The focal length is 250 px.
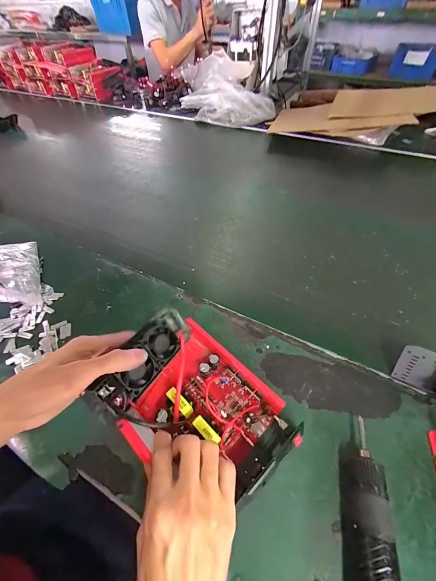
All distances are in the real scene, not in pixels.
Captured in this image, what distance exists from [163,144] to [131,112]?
1.417ft

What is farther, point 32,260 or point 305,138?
point 305,138

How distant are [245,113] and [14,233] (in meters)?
0.902

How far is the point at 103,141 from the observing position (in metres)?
0.989

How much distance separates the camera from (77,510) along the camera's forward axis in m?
0.406

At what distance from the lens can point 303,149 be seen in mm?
818

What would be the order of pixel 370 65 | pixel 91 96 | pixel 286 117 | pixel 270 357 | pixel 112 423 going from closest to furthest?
pixel 112 423 < pixel 270 357 < pixel 286 117 < pixel 91 96 < pixel 370 65

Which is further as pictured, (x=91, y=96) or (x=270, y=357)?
(x=91, y=96)

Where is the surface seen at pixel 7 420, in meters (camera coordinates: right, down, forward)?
(-0.179, 0.110, 0.210)

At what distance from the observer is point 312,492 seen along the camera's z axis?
0.900ft

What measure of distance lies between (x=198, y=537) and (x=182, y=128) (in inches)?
46.15

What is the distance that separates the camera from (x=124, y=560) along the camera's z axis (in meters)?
0.363

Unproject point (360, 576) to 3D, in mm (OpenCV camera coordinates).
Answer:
(126, 252, 218)

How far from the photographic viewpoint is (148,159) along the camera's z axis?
858mm

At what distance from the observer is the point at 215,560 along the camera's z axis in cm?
18.8

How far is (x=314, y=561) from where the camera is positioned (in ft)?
0.799

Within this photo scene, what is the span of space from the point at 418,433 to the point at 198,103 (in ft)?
4.212

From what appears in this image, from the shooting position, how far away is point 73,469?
296 millimetres

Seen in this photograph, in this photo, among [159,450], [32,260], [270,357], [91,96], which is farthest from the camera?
[91,96]

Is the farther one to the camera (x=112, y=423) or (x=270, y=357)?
(x=270, y=357)

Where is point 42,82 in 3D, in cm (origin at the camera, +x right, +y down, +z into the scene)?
(-88.2, -104.8, 124.9)

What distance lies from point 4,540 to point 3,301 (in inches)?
14.07

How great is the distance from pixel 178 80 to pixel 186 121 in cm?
35.6
